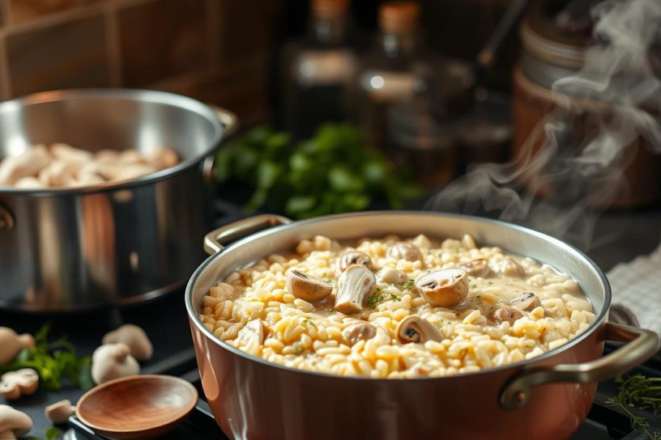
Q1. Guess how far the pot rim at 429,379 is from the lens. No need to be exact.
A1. ~89 centimetres

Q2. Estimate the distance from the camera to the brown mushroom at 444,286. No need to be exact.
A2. ~100 centimetres

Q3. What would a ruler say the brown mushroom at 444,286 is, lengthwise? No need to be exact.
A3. ~3 centimetres

